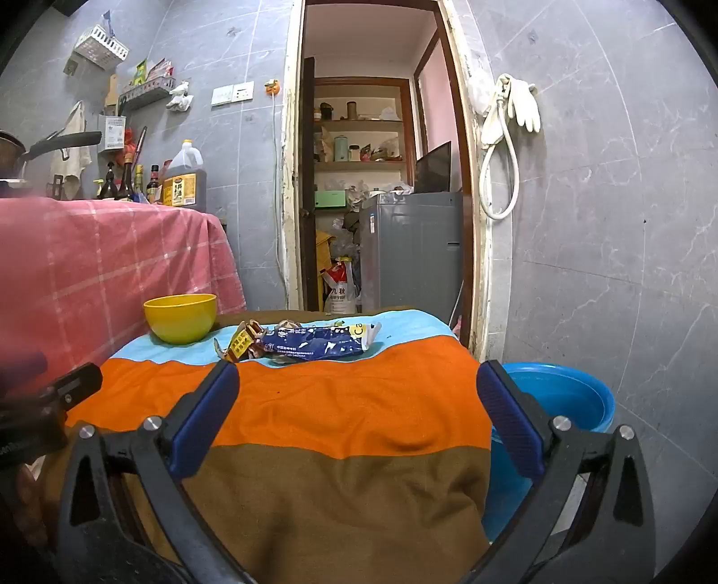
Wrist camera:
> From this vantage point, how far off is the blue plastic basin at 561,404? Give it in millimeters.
363 millimeters
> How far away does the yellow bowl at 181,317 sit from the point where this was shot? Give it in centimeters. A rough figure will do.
35 centimeters
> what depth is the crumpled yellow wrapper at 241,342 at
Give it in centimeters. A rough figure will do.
31 centimeters
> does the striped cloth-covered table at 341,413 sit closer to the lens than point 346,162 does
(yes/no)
yes
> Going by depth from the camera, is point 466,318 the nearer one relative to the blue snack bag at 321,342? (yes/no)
no
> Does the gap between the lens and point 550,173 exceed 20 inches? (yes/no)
yes
